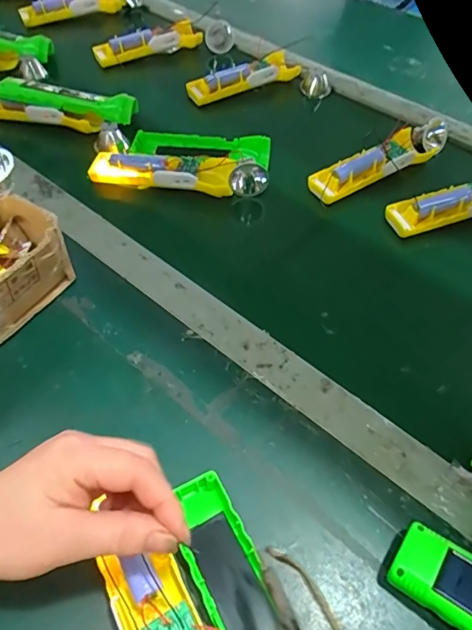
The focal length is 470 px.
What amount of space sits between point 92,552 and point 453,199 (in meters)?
0.473

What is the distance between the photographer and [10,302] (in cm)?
38.7

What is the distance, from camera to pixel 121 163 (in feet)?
1.737

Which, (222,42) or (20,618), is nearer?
(20,618)

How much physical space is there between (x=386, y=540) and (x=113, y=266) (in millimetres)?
329

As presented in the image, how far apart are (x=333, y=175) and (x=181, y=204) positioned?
176mm

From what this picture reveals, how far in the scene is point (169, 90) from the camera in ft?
2.275

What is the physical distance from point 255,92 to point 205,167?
0.235 meters

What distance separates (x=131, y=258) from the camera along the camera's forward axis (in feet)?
1.534

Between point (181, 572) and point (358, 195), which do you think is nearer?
point (181, 572)

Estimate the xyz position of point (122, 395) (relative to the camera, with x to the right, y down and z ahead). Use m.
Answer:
(-0.092, 0.065, 0.384)

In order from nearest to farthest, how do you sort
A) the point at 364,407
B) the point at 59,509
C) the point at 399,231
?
the point at 59,509, the point at 364,407, the point at 399,231

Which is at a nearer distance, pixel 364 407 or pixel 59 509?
pixel 59 509

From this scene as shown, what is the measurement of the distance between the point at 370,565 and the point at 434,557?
43mm

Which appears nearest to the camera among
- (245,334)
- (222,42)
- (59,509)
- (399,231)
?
(59,509)

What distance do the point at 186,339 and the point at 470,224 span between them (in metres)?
0.341

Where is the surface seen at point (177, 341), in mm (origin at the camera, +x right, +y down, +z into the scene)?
(-51, 23, 414)

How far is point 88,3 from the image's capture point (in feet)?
2.599

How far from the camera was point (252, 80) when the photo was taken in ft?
2.158

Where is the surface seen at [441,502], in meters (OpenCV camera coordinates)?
(0.145, 0.133, 0.335)

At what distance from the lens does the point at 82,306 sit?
1.422 ft

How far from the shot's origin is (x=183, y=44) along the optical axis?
73.6 cm

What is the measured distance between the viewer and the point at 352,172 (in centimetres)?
53.7
